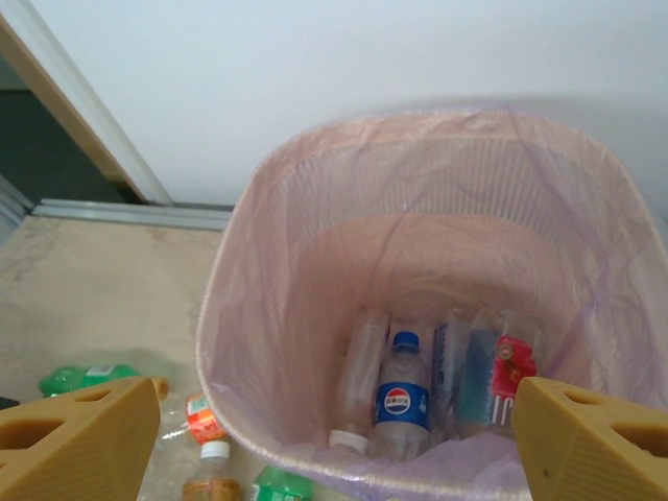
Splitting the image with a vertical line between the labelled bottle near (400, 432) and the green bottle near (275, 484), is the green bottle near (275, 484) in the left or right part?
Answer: left
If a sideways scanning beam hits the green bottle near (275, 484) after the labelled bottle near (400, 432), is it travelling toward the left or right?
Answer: left
